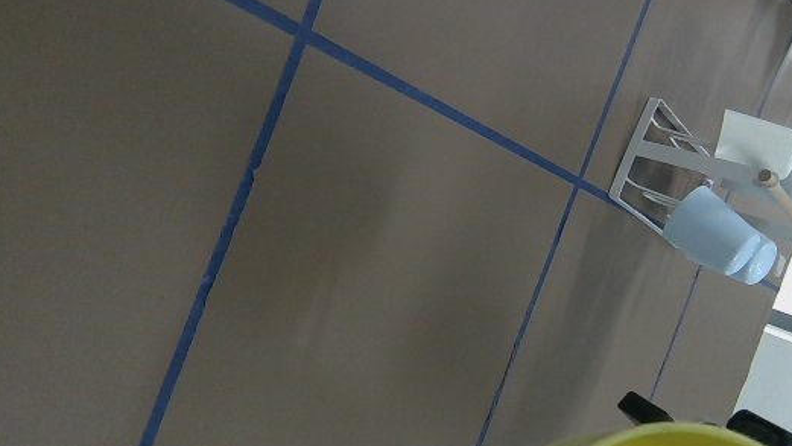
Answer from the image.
What's the distance from my viewpoint to the light blue cup at (704, 227), in cm? A rough figure will do. Number only.
77

how wide would u say the light blue cup at (704, 227) is
(Unit: cm) A rough figure will do. Number only.
10

